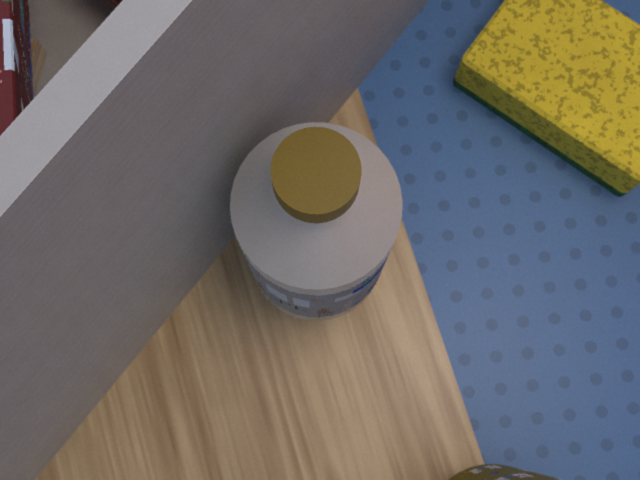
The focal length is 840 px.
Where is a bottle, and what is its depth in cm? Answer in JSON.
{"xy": [316, 218], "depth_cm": 27.9}
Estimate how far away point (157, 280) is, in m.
0.35
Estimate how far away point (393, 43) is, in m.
0.44
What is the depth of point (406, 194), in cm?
42.8
